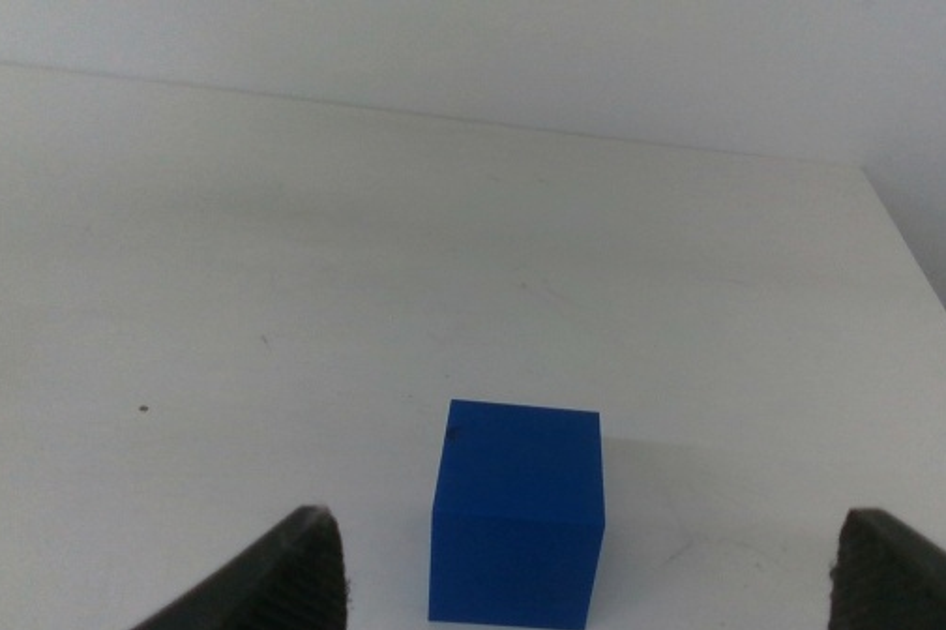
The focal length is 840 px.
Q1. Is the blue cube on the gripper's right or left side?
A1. left

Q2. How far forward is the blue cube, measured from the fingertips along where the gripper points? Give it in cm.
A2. 10.9

